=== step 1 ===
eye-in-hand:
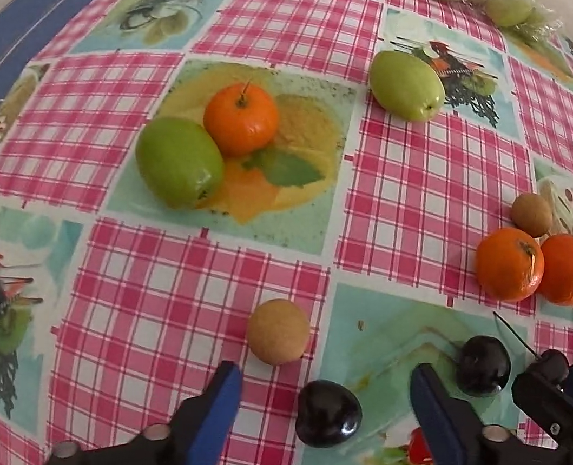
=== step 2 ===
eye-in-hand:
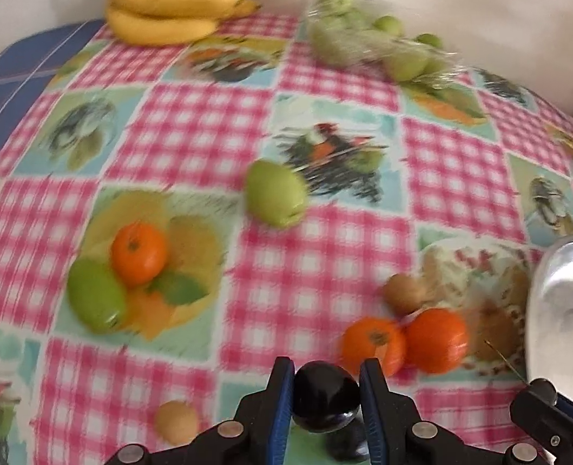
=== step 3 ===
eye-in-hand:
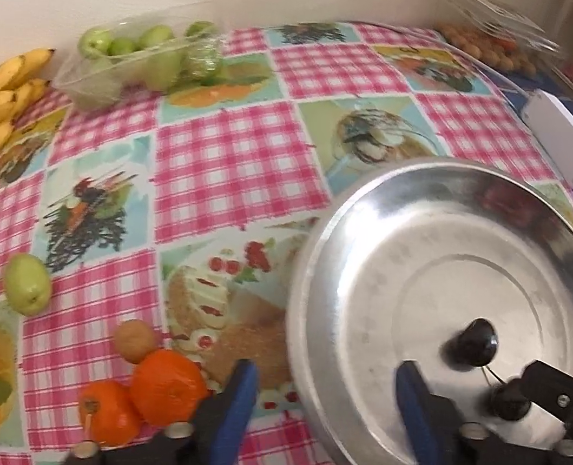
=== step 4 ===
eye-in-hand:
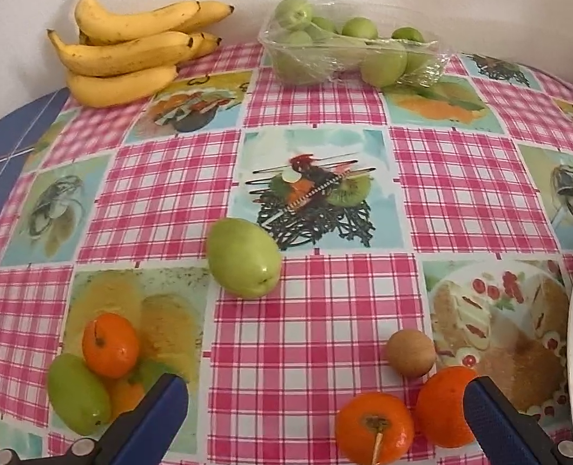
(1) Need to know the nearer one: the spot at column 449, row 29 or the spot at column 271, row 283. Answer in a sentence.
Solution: In this photo, of the spot at column 449, row 29 and the spot at column 271, row 283, the one closer to the camera is the spot at column 271, row 283.
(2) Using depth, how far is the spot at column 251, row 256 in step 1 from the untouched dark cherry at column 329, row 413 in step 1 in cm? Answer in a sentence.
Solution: Between the spot at column 251, row 256 in step 1 and the untouched dark cherry at column 329, row 413 in step 1, the distance is 7.6 centimetres.
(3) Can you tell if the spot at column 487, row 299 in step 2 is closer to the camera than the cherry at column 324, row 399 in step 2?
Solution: No.
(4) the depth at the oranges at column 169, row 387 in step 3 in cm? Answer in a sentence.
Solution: The scene depth at the oranges at column 169, row 387 in step 3 is 13.6 centimetres.
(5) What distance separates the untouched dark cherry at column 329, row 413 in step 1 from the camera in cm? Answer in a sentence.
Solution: From the lens, the untouched dark cherry at column 329, row 413 in step 1 is about 10.8 centimetres away.
